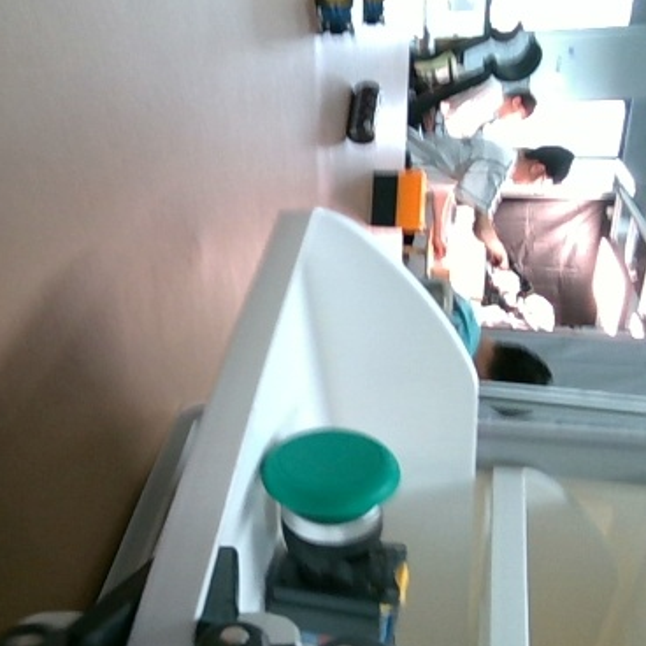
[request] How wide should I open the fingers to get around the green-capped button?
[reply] 3.8 centimeters.
